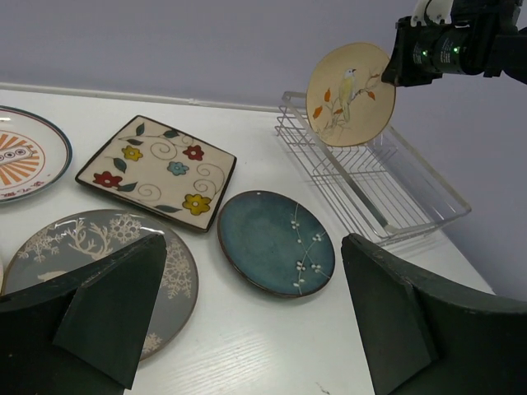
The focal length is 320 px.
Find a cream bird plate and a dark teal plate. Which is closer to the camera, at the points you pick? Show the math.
Cream bird plate: pixel (350, 104), depth ≈ 63.4 cm
Dark teal plate: pixel (273, 240), depth ≈ 55.1 cm
Compare the depths: 55.1 < 63.4
Closer: dark teal plate
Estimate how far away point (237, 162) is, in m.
0.66
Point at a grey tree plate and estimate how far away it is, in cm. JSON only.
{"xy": [81, 238], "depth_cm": 41.6}
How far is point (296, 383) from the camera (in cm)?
41.1
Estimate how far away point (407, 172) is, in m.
0.93
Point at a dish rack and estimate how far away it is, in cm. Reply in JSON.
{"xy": [389, 197], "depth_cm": 80.9}
